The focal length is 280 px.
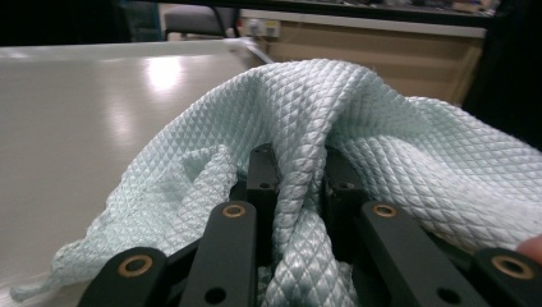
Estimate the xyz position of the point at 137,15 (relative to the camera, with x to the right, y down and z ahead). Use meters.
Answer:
(-0.731, -0.755, 1.518)

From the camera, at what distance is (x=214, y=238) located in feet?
0.207

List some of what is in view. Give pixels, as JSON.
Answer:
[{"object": "cloth", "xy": [357, 159]}]

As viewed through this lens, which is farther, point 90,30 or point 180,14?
point 180,14

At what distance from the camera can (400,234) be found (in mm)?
63

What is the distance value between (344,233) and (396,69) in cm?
164.0

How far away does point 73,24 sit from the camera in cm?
118.2

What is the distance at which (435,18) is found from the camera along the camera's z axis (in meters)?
1.286

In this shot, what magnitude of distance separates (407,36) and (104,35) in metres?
1.480

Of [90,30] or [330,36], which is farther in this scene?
[330,36]

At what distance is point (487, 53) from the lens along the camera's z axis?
3.566 ft

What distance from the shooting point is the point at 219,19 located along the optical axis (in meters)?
3.089

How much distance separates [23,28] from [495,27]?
189.6 cm

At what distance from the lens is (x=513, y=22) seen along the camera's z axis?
98.3 cm

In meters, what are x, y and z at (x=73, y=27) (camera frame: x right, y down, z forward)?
(-0.847, -0.541, 1.186)

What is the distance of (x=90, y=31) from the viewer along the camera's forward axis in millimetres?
1238

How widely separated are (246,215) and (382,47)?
160.5 centimetres

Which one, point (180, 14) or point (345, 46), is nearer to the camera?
point (345, 46)
